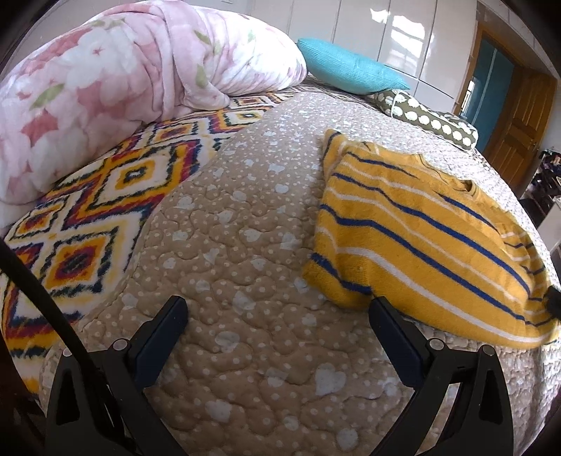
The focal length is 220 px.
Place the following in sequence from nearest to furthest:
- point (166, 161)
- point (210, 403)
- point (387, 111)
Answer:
point (210, 403)
point (166, 161)
point (387, 111)

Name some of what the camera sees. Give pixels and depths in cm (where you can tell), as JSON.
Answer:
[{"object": "pink floral duvet", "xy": [123, 87], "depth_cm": 18.8}, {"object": "small yellow sweater", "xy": [413, 238], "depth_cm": 12.9}, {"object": "diamond-patterned blanket", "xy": [88, 217]}, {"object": "wooden door", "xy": [518, 119]}, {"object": "spotted green bolster", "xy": [431, 122], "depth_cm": 52.4}, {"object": "beige quilted bedspread", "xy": [245, 246], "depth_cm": 15.0}]

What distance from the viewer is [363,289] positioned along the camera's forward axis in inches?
4.57

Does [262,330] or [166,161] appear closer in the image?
[262,330]

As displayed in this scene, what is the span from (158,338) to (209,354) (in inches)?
1.25

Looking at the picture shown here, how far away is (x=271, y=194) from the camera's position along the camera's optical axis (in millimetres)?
190

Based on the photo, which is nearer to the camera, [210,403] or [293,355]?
[210,403]

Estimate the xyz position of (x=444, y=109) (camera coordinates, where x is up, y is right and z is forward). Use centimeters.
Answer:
(125.0, 163.3, 138.3)

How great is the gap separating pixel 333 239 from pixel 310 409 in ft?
0.324

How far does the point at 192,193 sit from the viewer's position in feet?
0.599

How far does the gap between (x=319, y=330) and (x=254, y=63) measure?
1.606ft

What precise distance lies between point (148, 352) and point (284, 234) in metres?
0.122

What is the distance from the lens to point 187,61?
23.0 centimetres

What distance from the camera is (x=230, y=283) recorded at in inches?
5.08

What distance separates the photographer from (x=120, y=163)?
0.213 metres

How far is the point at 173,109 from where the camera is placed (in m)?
0.316

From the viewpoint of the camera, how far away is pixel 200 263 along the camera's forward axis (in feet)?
0.444

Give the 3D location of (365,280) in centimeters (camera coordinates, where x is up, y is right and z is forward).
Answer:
(-2.6, 5.0, 11.6)
